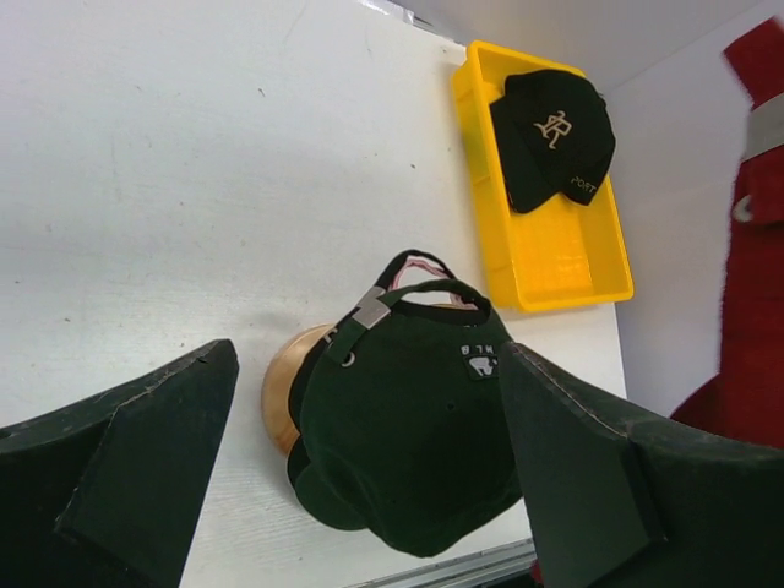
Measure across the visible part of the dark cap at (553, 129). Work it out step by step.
Actual span ≈ 18.8 cm
Opposite edges: (542, 69), (566, 195)
Span in pixels = √((566 - 542)² + (195 - 69)²) = 128 px
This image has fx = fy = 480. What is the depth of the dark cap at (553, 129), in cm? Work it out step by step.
Distance = focal length × actual span / span in pixels = 480 × 18.8 / 128 = 70.5 cm
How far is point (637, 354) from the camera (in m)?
0.80
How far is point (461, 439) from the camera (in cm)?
28.3
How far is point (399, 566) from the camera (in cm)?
51.6
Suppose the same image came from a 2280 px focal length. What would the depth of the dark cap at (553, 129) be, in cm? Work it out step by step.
Distance = focal length × actual span / span in pixels = 2280 × 18.8 / 128 = 334.9 cm
